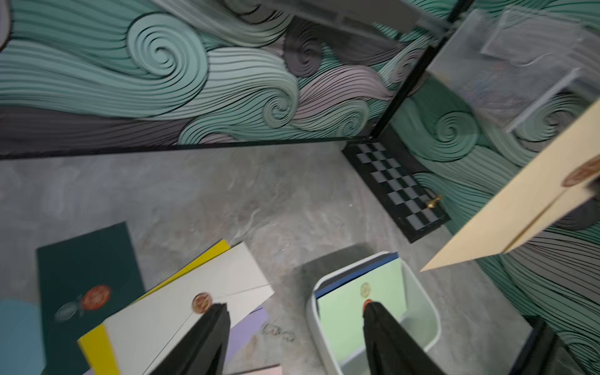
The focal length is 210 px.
[request] From the wrist camera's point of view, how high or low is the cream envelope at [140, 333] relative to the gripper's aim? Measure in inches.
[reply] 8 down
[request] Compute the depth of the dark green envelope at [90, 262] in camera coordinates. Measure in inches.
[reply] 13
[request] How far off are the gripper fingertips from the paper at [340, 303]? Measure in inches.
[reply] 12
[request] How much left-right adjustment before the fingers are lined up with the cream envelope at [140, 333]? Measure in inches.
[reply] 9 to the left
[request] For alignment with the dark green envelope at [90, 262], what lateral step should the arm take? Measure in inches.
[reply] 13 to the left
[request] Measured only along the gripper's pointing direction, how far away from the fingertips is the cream envelope at [140, 333]? Measure in inches.
[reply] 5
